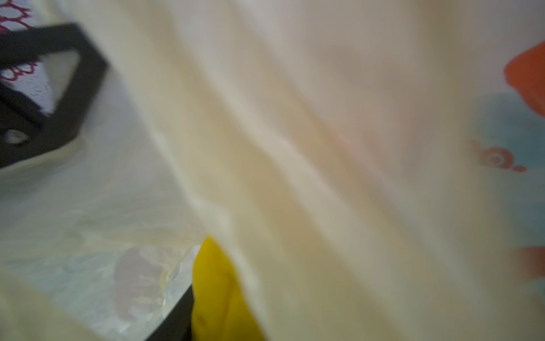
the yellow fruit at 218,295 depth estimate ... 6.5 cm.
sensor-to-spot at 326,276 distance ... 8.2 cm.
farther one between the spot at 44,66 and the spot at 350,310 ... The spot at 44,66.
